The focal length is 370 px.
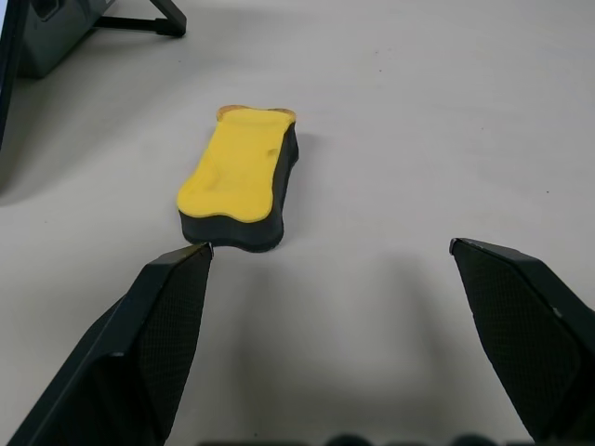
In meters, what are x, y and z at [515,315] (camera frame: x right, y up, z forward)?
(0.045, -0.019, 0.073)

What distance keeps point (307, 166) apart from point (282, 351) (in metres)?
0.087

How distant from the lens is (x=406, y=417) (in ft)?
0.335

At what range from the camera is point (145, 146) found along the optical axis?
176 mm

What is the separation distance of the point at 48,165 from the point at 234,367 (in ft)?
0.424

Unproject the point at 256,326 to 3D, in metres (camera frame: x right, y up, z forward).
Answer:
(-0.012, -0.034, 0.119)

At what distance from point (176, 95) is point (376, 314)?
0.161m

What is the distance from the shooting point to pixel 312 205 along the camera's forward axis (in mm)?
156

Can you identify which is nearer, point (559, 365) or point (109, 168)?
point (559, 365)

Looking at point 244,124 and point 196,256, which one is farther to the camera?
point 244,124

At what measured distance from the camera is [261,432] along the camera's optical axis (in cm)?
9.9

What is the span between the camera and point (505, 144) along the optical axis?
18.3 cm

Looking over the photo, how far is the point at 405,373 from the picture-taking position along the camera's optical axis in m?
0.109

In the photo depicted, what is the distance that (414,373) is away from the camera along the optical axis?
0.109 m

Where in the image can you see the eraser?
(241, 181)

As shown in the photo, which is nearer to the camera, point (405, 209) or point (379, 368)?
point (379, 368)

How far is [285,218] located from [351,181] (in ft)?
0.120

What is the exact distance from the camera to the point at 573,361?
6.0 centimetres
